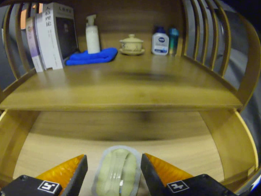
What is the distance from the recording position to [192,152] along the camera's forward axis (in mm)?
199

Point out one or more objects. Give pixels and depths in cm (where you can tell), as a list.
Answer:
- pale sealed packet (117, 176)
- open drawer (51, 148): 18.7 cm

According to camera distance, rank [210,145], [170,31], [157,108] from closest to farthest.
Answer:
[157,108]
[210,145]
[170,31]

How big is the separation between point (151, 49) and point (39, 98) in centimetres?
41.7

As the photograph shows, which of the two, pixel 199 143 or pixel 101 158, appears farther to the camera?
pixel 199 143

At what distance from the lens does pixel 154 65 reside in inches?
11.46

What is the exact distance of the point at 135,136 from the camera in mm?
237

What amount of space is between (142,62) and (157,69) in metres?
0.063

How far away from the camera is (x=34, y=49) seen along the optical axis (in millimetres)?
226

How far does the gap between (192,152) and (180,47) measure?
1.458ft

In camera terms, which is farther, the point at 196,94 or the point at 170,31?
the point at 170,31

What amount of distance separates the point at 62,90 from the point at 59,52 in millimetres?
174

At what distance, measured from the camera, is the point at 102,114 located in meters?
0.291

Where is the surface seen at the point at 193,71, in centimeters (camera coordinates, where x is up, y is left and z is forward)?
(9.0, -17.7, 28.5)

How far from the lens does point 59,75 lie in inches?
9.41

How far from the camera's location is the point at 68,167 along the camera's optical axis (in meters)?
0.088

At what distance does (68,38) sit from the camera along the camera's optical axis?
0.297 meters

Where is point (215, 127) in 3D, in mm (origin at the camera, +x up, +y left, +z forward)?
(-74, -217, 226)
